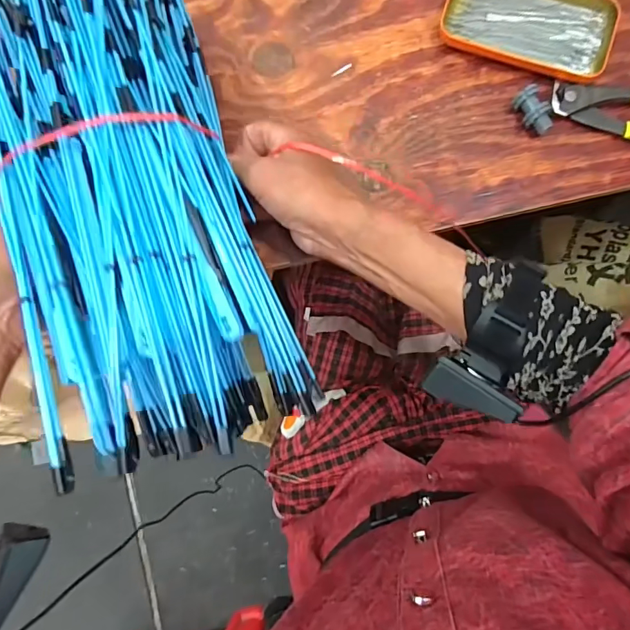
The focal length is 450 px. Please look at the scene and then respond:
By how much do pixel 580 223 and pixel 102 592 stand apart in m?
1.493

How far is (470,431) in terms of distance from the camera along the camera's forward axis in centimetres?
49.1

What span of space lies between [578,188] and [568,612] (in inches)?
13.11

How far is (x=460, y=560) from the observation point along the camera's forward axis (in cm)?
24.0

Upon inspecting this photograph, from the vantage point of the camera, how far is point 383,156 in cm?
39.1

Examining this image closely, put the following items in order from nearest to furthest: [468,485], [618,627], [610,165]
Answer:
[618,627] → [610,165] → [468,485]

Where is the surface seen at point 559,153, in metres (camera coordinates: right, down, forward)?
(0.218, -0.142, 0.371)

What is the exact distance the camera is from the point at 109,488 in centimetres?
118.2

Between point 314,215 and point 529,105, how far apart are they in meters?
0.221

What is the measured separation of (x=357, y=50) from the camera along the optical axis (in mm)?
404

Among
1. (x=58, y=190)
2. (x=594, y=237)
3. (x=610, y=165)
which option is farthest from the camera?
(x=594, y=237)

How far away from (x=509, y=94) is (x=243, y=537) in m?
1.155

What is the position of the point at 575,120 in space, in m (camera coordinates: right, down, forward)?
(0.233, -0.172, 0.372)

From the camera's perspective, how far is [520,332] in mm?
271

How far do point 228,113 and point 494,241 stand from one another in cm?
76.2

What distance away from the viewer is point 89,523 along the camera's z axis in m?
1.153

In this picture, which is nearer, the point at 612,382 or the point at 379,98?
the point at 612,382

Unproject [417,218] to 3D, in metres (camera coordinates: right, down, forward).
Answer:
(0.092, -0.084, 0.380)

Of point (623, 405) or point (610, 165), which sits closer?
point (623, 405)

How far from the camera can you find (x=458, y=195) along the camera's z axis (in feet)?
1.247

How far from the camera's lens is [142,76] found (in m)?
0.338

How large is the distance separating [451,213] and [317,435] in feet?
1.042

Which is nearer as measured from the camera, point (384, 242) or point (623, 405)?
point (623, 405)
